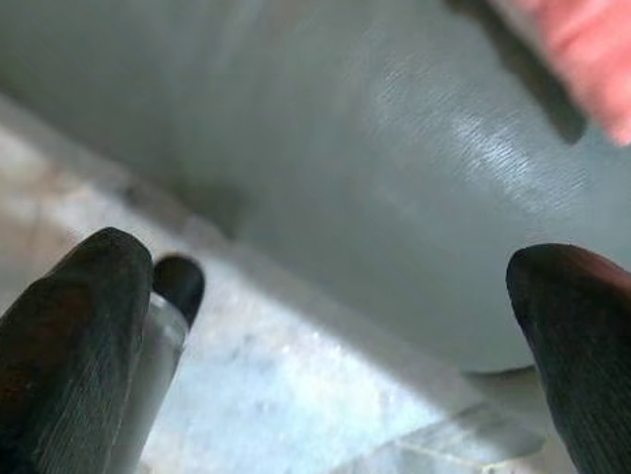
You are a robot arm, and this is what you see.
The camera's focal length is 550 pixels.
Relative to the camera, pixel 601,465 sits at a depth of 8 centimeters.
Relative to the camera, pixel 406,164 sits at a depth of 22 centimeters.
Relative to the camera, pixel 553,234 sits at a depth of 23 centimeters.
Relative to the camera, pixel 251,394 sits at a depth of 65 centimeters.
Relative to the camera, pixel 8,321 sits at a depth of 7 centimeters.
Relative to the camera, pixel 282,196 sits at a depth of 24 centimeters.
